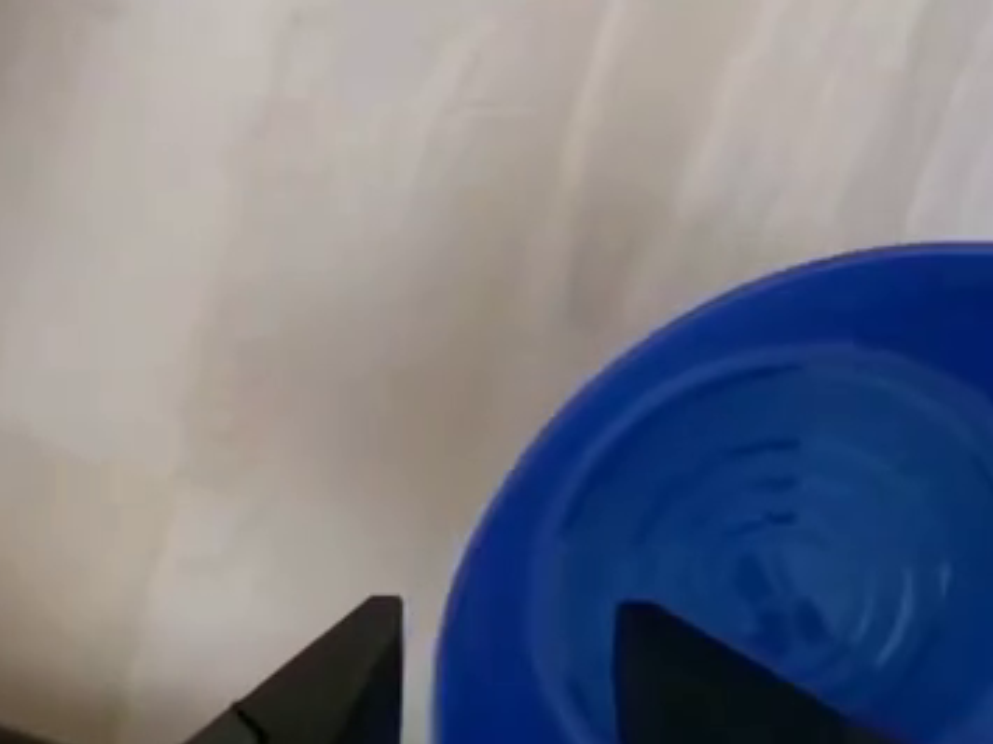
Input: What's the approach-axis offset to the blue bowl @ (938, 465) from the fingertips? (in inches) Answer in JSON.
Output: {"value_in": 1.7}
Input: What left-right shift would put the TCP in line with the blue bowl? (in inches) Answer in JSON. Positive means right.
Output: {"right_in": 2.9}
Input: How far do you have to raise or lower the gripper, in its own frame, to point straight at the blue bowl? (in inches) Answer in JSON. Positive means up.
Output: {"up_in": 0.3}
